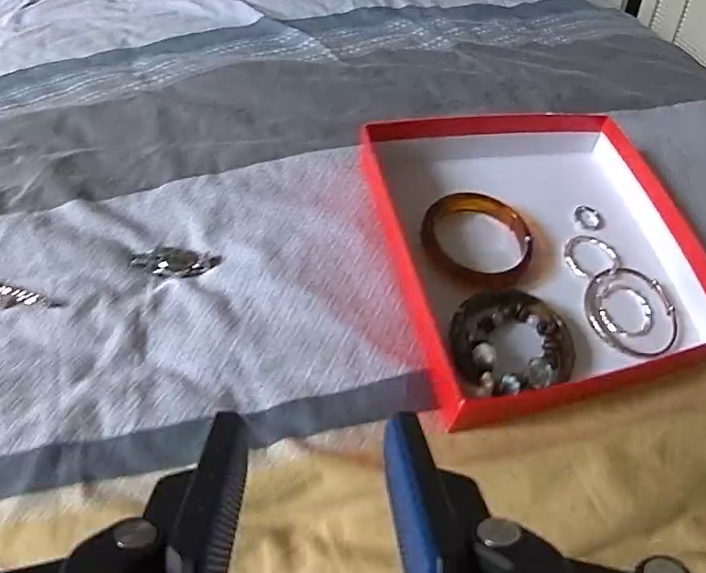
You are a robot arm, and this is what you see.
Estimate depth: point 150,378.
That's 28.4 cm.
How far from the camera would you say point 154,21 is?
55.9 cm or so.
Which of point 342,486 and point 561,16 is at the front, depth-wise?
Point 342,486 sits closer.
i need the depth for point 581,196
About 39.4 cm.
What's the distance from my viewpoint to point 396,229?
About 31.5 cm from the camera.
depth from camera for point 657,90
Close to 52.6 cm.
